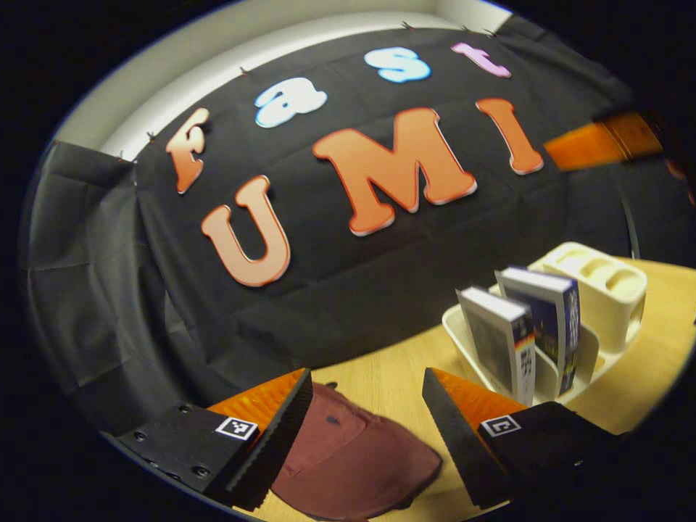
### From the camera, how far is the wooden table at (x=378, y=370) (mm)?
It's 368 mm away.

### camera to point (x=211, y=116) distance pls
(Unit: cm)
Roughly 38.1 cm.

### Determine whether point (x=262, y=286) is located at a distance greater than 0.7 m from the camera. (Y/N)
N

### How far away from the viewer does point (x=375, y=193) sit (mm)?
It's roughly 380 mm from the lens.

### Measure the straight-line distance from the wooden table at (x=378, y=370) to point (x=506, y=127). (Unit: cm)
~62.3 cm

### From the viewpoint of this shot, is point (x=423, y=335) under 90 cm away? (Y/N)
Y

